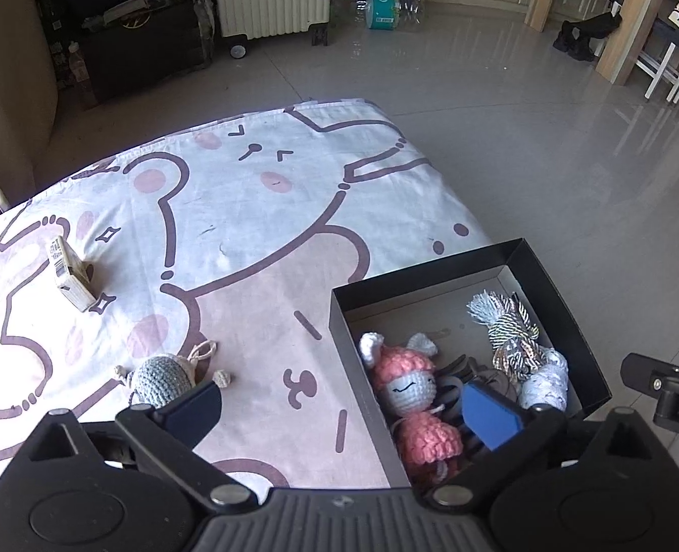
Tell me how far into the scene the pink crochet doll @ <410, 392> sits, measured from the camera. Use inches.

10.4 inches

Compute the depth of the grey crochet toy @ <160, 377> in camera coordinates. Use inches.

10.3 inches

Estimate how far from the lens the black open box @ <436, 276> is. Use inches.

13.1 inches

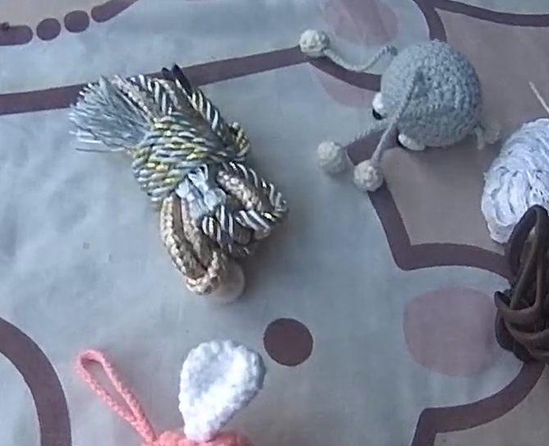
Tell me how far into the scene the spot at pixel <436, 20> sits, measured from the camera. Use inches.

14.3 inches

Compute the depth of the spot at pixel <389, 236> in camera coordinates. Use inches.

11.5 inches

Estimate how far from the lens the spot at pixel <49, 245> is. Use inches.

9.6 inches

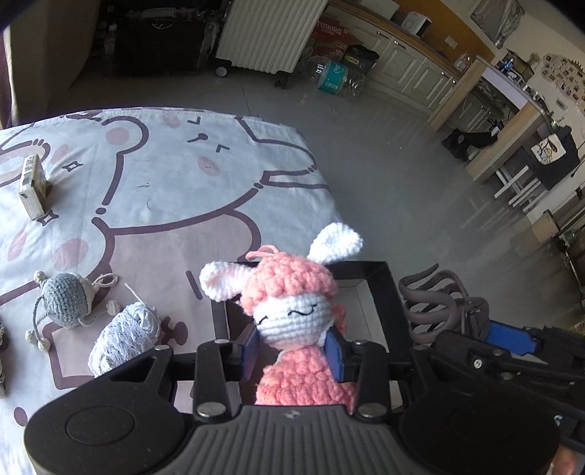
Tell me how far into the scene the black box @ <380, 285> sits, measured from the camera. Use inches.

12.2 inches

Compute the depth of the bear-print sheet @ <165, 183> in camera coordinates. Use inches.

12.7 inches

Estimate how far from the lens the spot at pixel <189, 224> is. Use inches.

12.0 inches

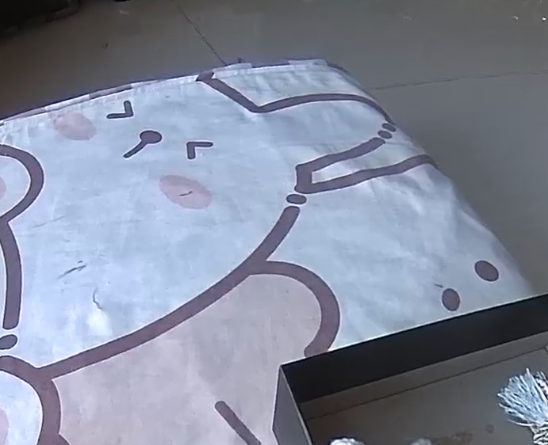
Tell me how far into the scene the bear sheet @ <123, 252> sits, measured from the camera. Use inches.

15.8 inches

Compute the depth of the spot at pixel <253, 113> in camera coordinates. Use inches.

20.5 inches

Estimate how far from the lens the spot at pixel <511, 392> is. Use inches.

12.3 inches

